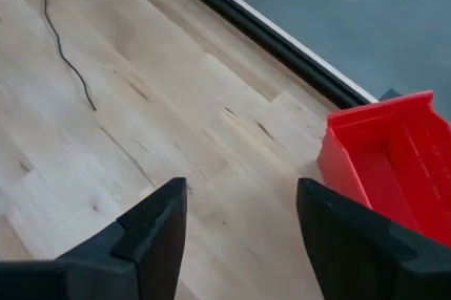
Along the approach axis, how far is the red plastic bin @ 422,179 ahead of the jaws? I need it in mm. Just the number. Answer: 203
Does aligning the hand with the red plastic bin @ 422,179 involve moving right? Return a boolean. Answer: true
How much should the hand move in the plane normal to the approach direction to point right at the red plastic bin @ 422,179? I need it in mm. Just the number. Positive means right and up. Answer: 198, -106
